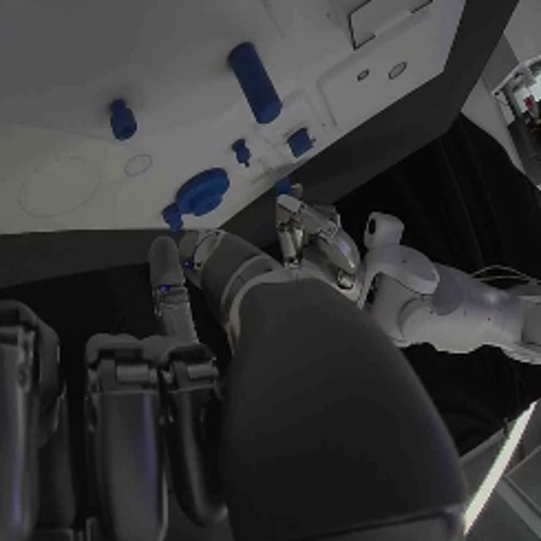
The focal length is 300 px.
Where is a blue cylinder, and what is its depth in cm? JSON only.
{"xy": [250, 73], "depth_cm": 14.3}
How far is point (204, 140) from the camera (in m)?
0.228
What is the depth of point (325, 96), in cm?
24.7
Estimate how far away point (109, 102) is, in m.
0.135
